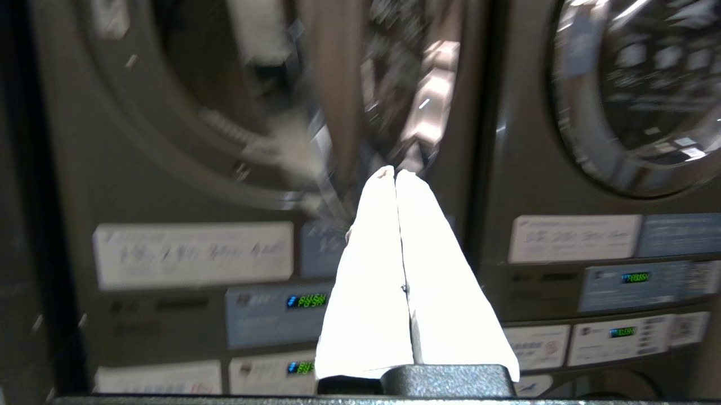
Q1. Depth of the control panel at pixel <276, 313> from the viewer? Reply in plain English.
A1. Roughly 62.5 cm.

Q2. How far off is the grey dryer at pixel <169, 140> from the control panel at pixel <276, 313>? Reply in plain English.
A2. That's roughly 32.0 cm.

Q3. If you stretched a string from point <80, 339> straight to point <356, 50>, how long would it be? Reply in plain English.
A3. Just about 63.0 cm.

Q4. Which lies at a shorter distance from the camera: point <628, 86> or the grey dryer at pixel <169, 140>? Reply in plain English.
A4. The grey dryer at pixel <169, 140> sits closer.

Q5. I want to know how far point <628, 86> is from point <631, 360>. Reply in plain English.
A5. Around 59.6 cm.

